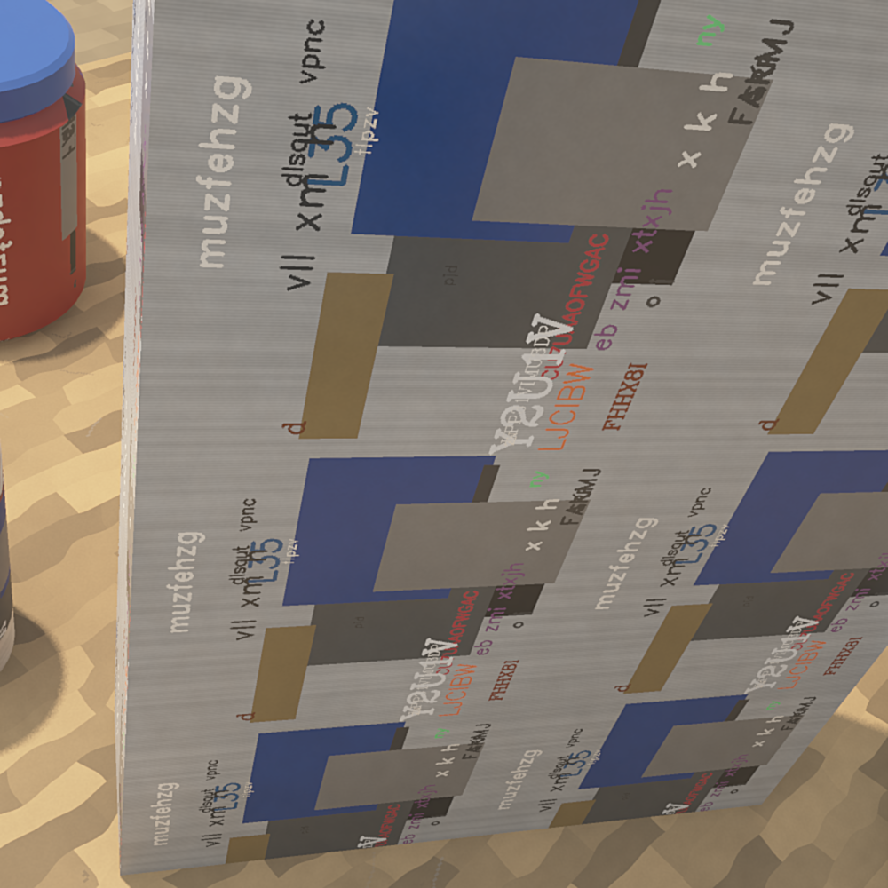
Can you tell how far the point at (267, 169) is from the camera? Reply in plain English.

The depth is 17.6 centimetres.

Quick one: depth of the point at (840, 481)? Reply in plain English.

Roughly 26.5 centimetres from the viewpoint.

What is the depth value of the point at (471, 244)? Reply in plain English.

Depth: 19.4 centimetres.

